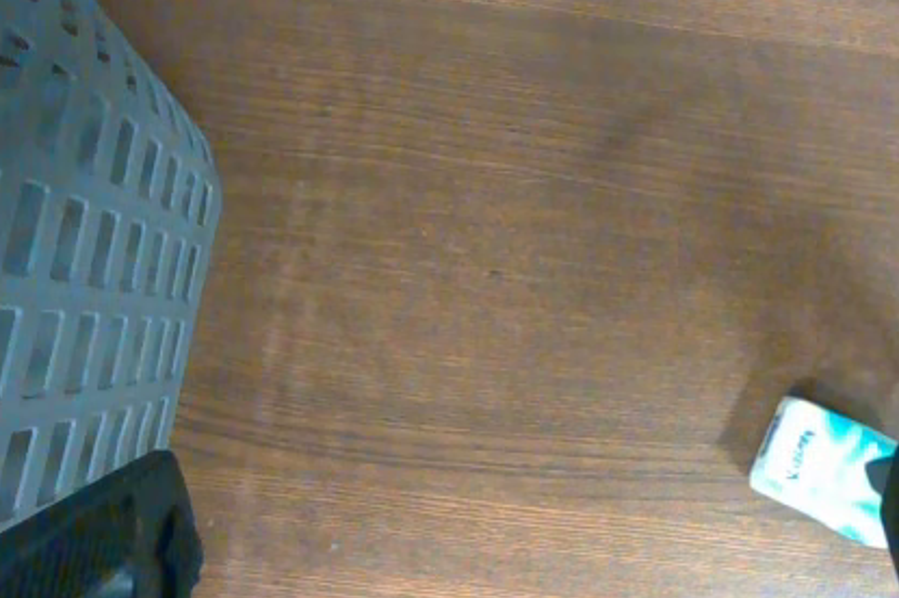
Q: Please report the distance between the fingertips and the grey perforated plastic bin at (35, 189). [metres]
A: 0.199
